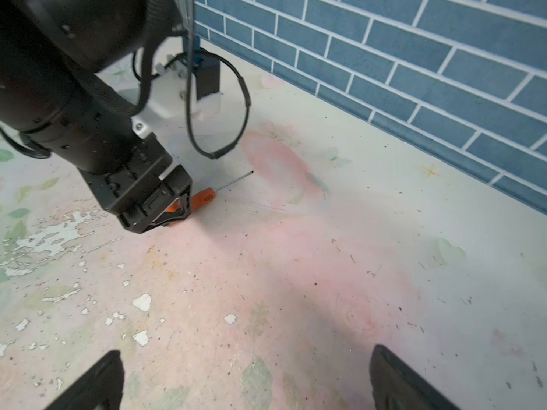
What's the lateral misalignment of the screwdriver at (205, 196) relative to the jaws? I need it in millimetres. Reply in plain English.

I need to move sideways to line up with the screwdriver at (205, 196), and the move is 45 mm left.

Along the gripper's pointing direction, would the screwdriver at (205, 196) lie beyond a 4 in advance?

Yes.

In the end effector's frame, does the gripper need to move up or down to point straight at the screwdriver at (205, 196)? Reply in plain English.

To aim directly at the screwdriver at (205, 196), the end effector must shift, in its own frame, down.

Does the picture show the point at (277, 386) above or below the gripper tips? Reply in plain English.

In the picture, the point at (277, 386) is below the gripper tips.

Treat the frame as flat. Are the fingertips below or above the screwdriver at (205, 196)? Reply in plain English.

The fingertips appear below the screwdriver at (205, 196) in the frame.

